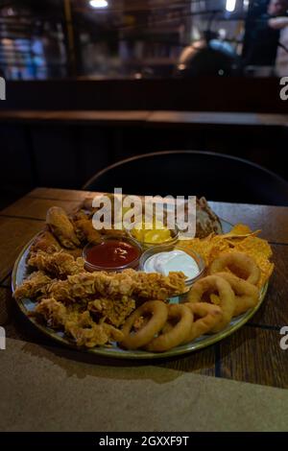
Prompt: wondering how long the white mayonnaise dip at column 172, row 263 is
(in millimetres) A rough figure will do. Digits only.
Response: 68

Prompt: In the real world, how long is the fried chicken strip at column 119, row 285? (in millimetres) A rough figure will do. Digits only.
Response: 144

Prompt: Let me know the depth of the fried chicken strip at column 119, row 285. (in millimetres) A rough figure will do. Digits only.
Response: 440

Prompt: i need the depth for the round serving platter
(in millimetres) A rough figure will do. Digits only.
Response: 422

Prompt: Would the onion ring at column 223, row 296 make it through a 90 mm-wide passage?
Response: yes

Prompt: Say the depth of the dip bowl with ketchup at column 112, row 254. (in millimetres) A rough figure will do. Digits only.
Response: 575

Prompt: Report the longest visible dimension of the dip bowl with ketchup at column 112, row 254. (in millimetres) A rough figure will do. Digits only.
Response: 79

